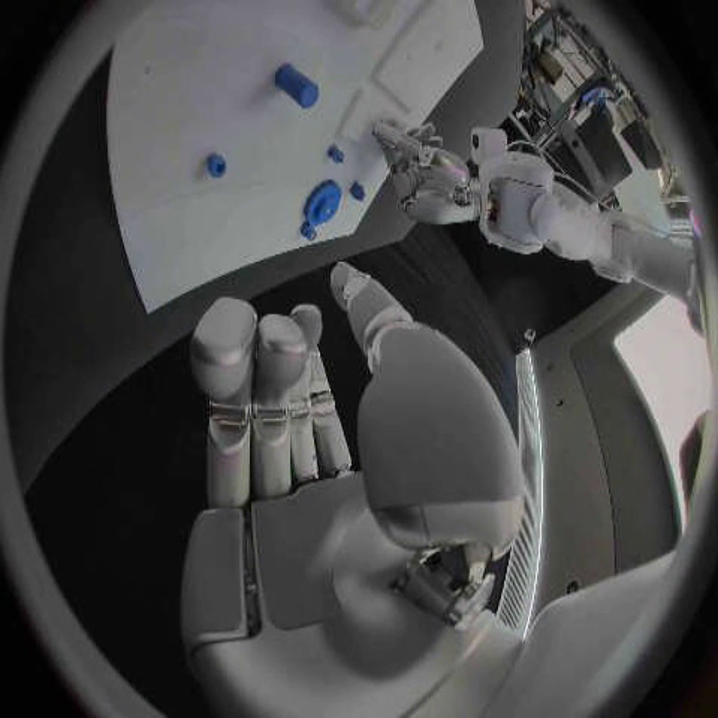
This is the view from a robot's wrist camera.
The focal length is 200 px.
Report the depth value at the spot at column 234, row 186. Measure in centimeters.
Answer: about 14.0 cm
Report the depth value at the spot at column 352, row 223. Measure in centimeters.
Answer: about 37.4 cm
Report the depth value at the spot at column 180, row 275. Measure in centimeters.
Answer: about 16.2 cm
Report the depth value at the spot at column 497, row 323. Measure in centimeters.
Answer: about 214.6 cm
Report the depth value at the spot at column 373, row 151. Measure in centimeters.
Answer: about 23.1 cm
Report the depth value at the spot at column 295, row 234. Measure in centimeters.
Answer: about 27.3 cm
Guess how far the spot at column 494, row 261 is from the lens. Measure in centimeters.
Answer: about 209.1 cm
